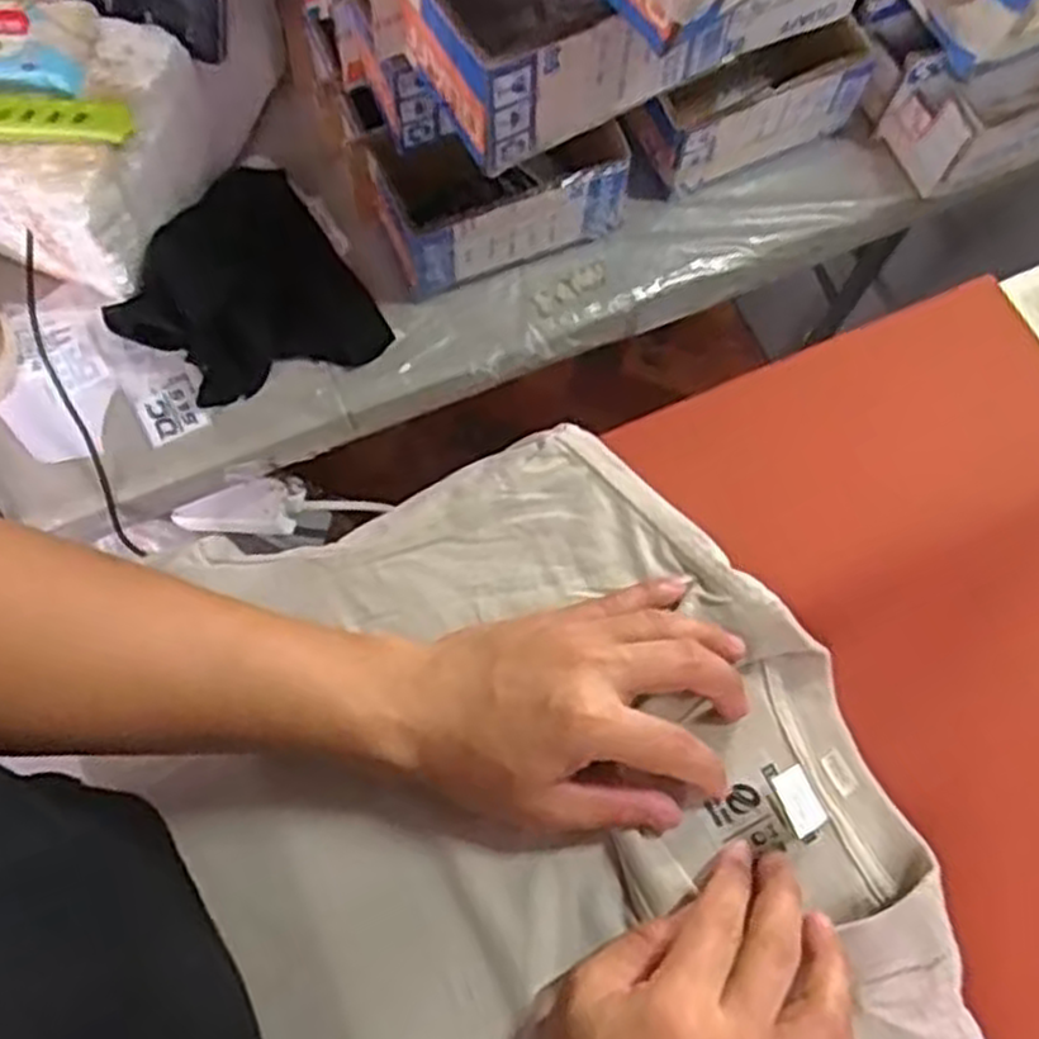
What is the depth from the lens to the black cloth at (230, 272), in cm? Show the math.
Edges: (228, 170), (365, 365)
Real span across the view: about 15.7 cm
Apparent span = sqrt((365 - 228)^2 + (365 - 170)^2) = 238 px
Focal length: about 940 px
Depth = focal length * real span / apparent span = 940 * 15.7 / 238 = 62.0 cm
